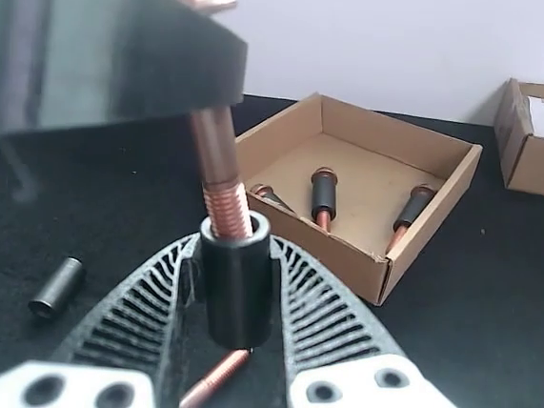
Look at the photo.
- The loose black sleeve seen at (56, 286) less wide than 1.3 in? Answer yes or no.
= Yes.
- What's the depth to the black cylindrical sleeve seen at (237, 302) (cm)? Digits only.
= 12.0
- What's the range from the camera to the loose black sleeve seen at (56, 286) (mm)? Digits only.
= 293
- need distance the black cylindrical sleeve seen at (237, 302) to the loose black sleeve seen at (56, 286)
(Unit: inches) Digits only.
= 8.6
